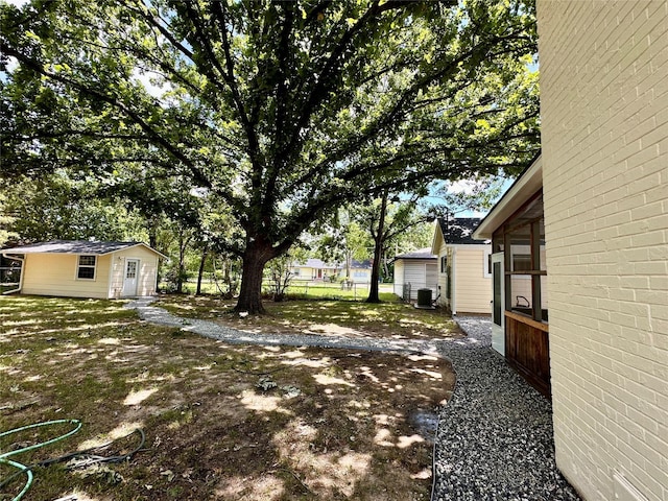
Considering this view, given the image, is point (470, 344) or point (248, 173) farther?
point (248, 173)

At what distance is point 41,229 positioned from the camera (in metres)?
21.6

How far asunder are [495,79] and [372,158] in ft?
12.4

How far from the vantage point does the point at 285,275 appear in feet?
58.7

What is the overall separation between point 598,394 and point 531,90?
25.6ft

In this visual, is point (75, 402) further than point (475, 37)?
No

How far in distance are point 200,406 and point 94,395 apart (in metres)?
1.47

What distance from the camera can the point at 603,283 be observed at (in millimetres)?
2125

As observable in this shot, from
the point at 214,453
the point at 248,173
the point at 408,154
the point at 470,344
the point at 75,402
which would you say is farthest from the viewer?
the point at 248,173

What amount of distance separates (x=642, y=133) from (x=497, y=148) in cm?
725

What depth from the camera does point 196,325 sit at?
8.86 m

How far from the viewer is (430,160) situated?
9.06 meters

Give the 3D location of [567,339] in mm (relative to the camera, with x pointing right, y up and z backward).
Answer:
(2036, -779, -2635)

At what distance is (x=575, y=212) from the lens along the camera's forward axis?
2.52 metres

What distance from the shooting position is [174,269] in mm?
20672

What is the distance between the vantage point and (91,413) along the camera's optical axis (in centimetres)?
338

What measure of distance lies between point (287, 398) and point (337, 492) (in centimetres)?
178

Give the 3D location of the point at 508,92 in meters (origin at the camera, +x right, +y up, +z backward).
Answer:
(4.59, 4.15, -7.92)

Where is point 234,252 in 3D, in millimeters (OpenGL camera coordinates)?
(-4020, -63, -12172)

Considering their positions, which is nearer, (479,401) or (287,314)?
(479,401)

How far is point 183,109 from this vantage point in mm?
8945

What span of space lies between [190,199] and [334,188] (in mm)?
5989

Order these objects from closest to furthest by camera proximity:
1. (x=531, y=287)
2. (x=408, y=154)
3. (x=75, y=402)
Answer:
(x=75, y=402)
(x=531, y=287)
(x=408, y=154)
